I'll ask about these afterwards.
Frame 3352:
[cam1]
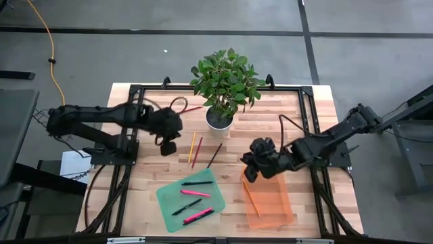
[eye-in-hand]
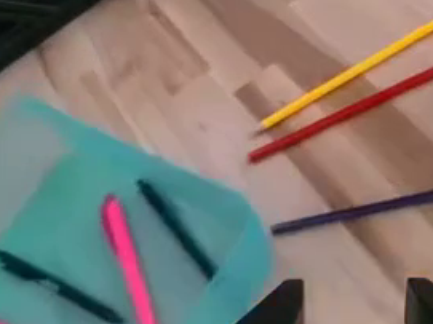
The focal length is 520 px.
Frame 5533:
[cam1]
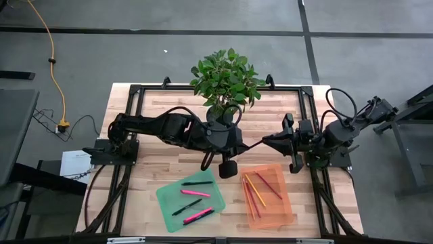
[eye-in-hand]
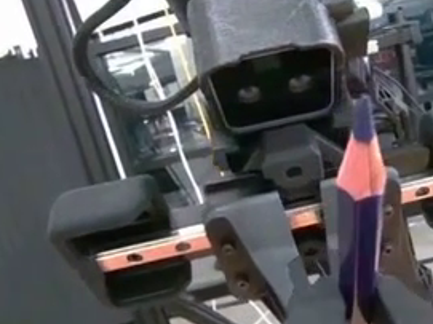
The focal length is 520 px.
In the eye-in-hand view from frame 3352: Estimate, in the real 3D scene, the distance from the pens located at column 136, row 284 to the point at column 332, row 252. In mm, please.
144 millimeters
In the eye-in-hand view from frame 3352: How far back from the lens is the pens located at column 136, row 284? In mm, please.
380 millimeters
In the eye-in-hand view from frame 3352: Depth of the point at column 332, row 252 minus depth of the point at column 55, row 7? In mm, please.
-250 millimeters
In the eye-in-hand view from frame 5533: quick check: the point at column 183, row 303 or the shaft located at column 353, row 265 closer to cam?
the shaft located at column 353, row 265
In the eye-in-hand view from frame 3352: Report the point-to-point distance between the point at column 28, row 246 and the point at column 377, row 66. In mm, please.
320 millimeters
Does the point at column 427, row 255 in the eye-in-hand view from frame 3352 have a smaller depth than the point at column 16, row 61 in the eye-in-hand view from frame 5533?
yes
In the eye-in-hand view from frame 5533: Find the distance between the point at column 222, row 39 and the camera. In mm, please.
182 millimeters
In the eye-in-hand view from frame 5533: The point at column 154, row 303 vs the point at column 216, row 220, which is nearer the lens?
the point at column 216, row 220
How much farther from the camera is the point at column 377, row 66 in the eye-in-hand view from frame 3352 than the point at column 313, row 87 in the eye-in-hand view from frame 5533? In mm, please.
212 millimeters
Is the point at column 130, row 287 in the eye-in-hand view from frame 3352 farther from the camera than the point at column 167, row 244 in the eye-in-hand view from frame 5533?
yes
